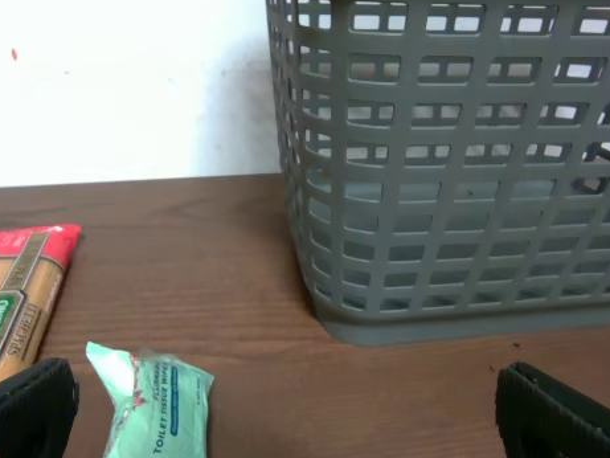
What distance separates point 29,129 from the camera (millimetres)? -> 525 millimetres or so.
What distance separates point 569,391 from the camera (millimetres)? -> 78 millimetres or so.
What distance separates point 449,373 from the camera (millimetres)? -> 319 millimetres or so.
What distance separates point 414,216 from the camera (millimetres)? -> 266 millimetres or so.
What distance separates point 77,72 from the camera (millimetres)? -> 504 millimetres or so.
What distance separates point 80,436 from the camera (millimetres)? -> 262 millimetres or so.
